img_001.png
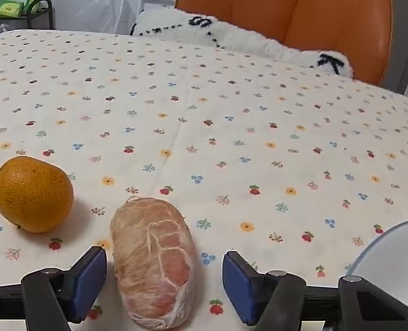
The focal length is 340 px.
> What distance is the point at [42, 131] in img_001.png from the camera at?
about 24.2 centimetres
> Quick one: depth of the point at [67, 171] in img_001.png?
about 21.1 centimetres
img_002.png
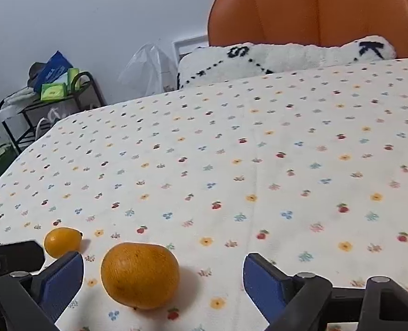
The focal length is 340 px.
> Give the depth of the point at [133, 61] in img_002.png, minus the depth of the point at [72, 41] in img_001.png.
107.7 centimetres
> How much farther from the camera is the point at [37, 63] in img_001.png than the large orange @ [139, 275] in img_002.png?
17.0 centimetres
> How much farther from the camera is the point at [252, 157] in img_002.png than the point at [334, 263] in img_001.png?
10.5 centimetres
